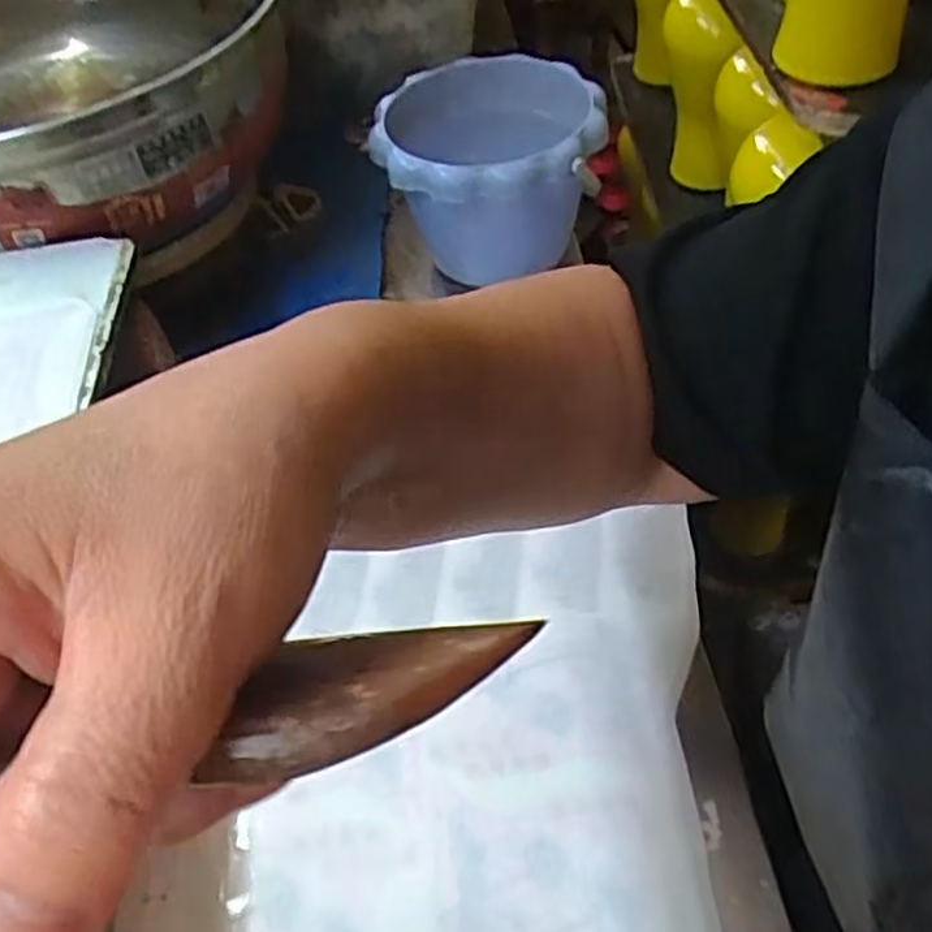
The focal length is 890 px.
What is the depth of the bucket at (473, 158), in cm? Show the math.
Edge pixels: (367, 140), (608, 140)
Physical size ≈ 17.7 cm
Apparent size = 608 - 367 = 241 px
Depth = focal length × physical size / apparent size = 890 × 17.7 / 241 = 65.4 cm
